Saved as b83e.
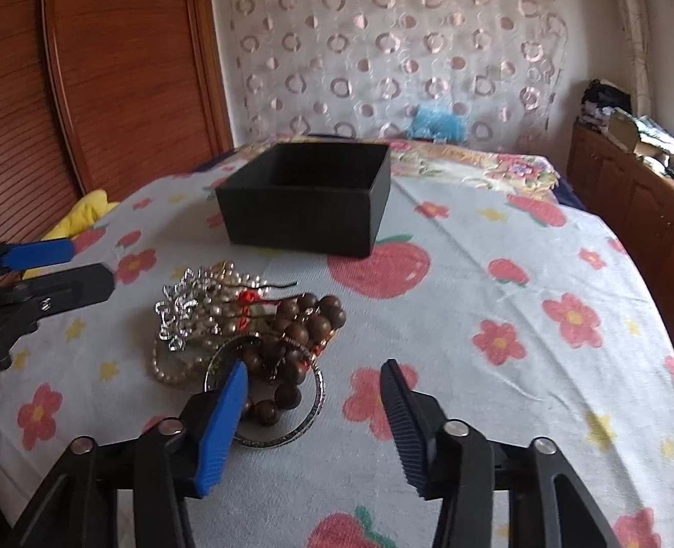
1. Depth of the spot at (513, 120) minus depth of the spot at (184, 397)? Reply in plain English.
The spot at (513, 120) sits deeper in the scene than the spot at (184, 397), by 1.469 m.
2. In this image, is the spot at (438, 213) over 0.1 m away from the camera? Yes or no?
Yes.
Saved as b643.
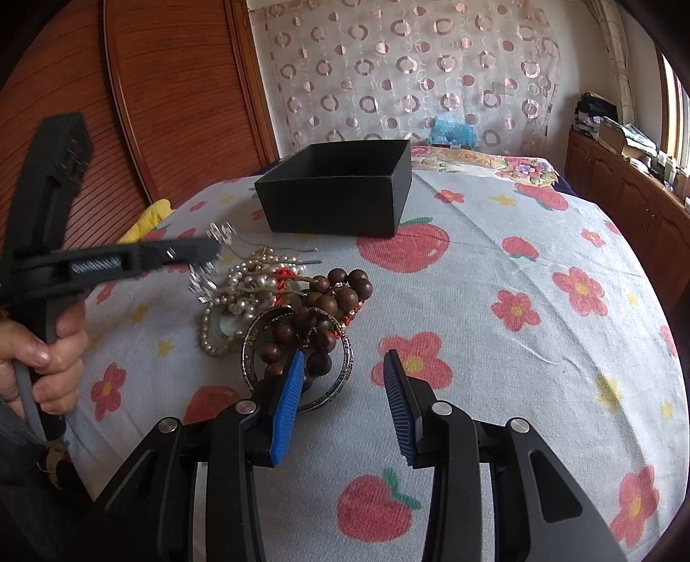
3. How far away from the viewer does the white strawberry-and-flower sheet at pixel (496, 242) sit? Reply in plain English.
Seen from the camera, the white strawberry-and-flower sheet at pixel (496, 242) lies at a depth of 0.199 m.
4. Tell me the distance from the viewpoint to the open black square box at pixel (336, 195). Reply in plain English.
The open black square box at pixel (336, 195) is at a depth of 0.205 m.
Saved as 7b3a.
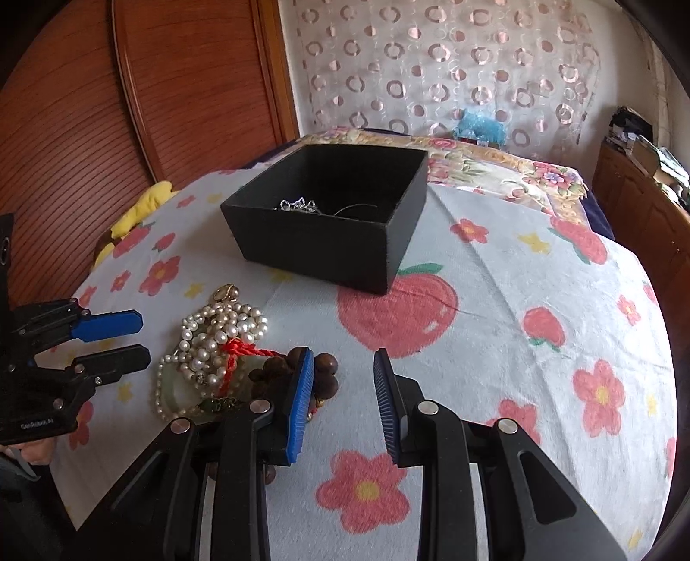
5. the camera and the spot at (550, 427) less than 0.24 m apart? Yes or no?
Yes.
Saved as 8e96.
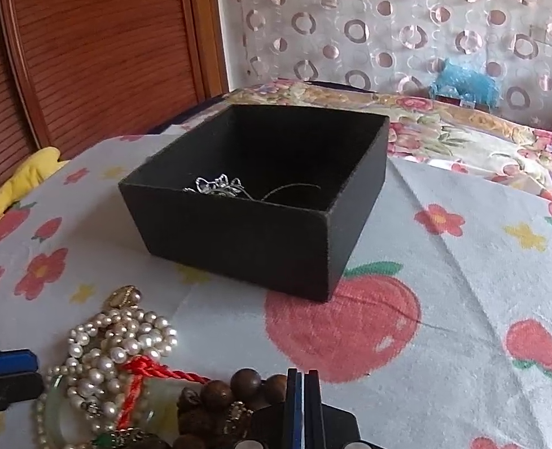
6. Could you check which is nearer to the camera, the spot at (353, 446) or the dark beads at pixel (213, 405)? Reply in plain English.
Of the spot at (353, 446) and the dark beads at pixel (213, 405), the shallower in depth is the spot at (353, 446).
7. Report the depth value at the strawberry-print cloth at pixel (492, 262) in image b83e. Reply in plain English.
The strawberry-print cloth at pixel (492, 262) in image b83e is at a depth of 0.233 m.
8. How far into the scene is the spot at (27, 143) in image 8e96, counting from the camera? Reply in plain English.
Looking through the camera, the spot at (27, 143) in image 8e96 is about 0.752 m away.
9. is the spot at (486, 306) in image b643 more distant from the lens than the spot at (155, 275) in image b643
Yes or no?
No.
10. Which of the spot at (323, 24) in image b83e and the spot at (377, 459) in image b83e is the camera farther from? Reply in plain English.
Depth comparison of the spot at (323, 24) in image b83e and the spot at (377, 459) in image b83e: the farther is the spot at (323, 24) in image b83e.
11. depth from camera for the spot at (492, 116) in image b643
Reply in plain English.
The spot at (492, 116) in image b643 has a depth from the camera of 1.411 m.
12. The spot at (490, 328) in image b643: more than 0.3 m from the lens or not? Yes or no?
No.
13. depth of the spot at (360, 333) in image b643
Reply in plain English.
The estimated depth of the spot at (360, 333) in image b643 from the camera is 0.158 m.
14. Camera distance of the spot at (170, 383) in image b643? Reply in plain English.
The spot at (170, 383) in image b643 appears at a camera distance of 0.147 m.
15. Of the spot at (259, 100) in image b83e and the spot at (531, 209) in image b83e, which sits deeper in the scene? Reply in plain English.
As for the spot at (259, 100) in image b83e and the spot at (531, 209) in image b83e, the farther away is the spot at (259, 100) in image b83e.
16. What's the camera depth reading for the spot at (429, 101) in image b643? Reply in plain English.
Looking through the camera, the spot at (429, 101) in image b643 is about 1.534 m away.
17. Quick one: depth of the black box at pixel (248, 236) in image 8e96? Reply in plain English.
In camera coordinates, the black box at pixel (248, 236) in image 8e96 has a depth of 0.165 m.
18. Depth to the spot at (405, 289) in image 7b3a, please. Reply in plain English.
The distance between the lens and the spot at (405, 289) in image 7b3a is 0.176 m.
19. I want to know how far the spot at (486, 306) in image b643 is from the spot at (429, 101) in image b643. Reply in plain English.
Taking depth into account, the spot at (486, 306) in image b643 and the spot at (429, 101) in image b643 are 2.055 m apart.
